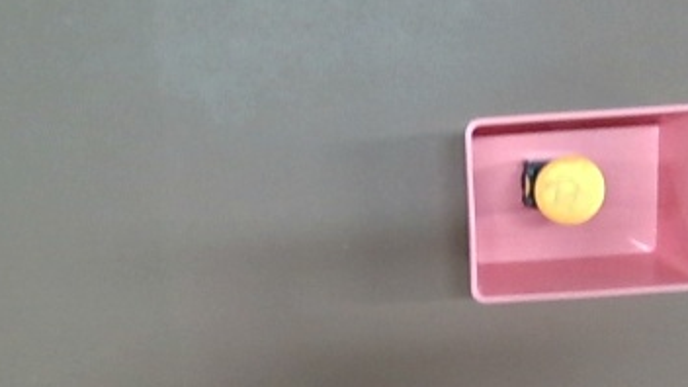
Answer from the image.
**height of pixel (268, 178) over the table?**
0 centimeters

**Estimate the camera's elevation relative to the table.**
51 centimeters

